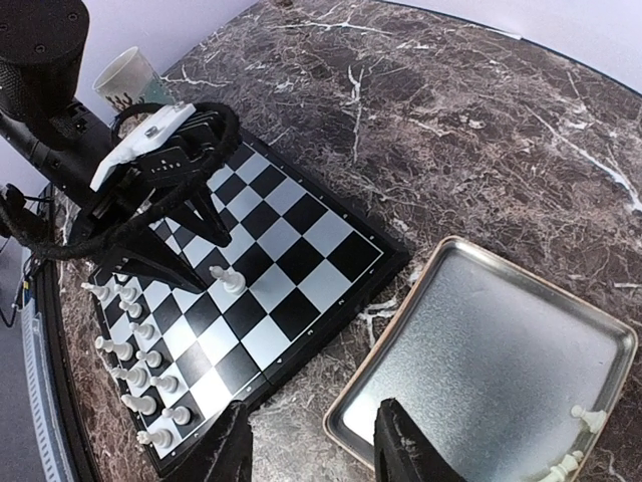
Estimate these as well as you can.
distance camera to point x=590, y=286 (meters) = 0.192
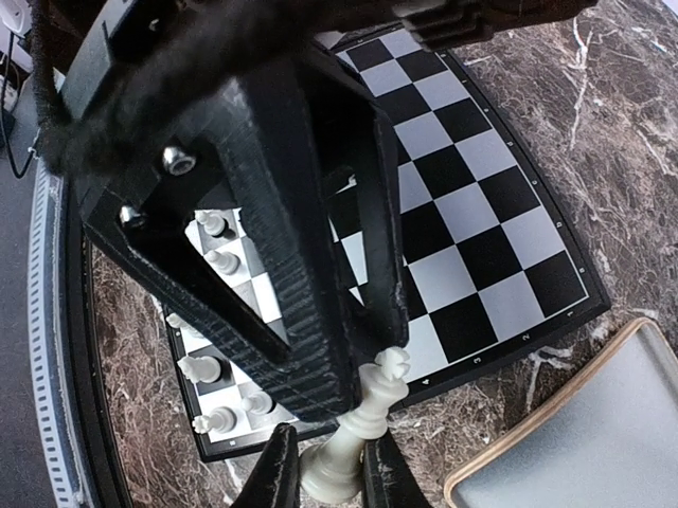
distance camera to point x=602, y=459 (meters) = 0.159
